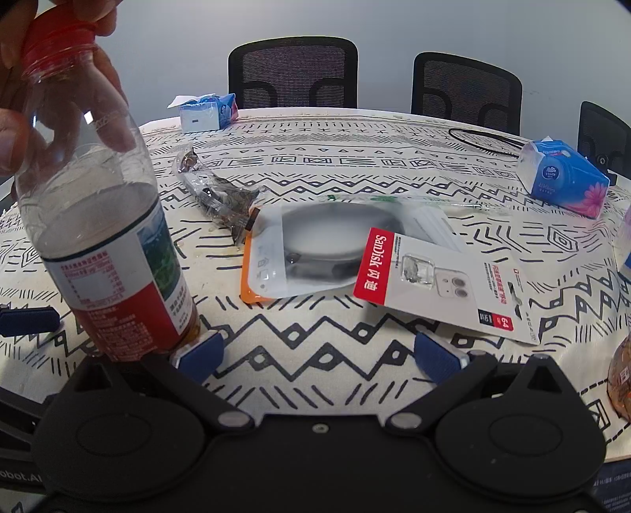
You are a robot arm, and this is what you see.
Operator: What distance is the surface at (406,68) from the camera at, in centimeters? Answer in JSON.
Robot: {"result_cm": 135.9}
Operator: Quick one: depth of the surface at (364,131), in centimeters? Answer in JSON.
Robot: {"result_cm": 56.6}
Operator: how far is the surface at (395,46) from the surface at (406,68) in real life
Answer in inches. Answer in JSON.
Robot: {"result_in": 5.8}
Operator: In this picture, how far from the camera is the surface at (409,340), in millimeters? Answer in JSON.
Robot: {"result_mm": 165}
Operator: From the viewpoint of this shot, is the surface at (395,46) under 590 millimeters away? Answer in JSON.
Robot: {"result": false}
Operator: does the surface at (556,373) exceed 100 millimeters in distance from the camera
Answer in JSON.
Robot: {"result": false}
